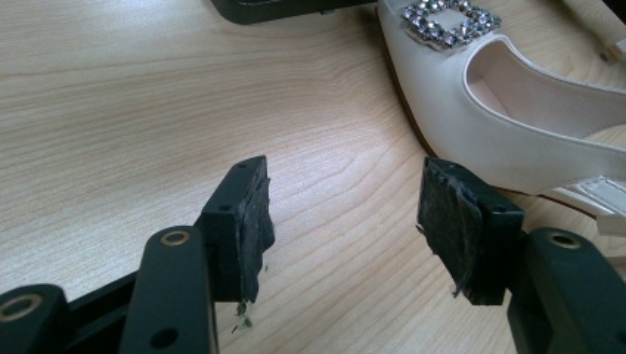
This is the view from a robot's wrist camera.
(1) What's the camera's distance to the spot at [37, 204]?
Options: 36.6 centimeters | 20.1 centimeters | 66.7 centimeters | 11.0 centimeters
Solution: 11.0 centimeters
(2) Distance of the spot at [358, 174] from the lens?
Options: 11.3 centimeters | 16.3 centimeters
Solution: 16.3 centimeters
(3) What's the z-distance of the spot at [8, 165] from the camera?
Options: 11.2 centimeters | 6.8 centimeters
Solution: 11.2 centimeters
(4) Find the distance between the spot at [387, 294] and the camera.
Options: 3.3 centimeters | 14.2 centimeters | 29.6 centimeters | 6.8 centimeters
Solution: 14.2 centimeters
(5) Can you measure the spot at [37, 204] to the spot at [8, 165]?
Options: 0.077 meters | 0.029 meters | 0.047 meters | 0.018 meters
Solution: 0.018 meters
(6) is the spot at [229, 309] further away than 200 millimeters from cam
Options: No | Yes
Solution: No
